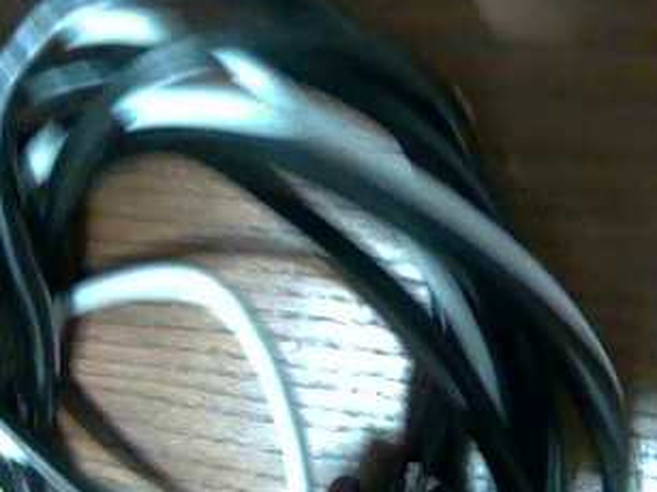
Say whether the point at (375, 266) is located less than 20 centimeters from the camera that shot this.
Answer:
Yep
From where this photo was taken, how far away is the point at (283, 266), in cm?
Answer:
10.3
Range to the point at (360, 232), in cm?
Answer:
9.5
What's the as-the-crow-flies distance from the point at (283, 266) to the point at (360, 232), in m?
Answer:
0.015
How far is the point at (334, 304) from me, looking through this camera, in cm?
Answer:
10.2
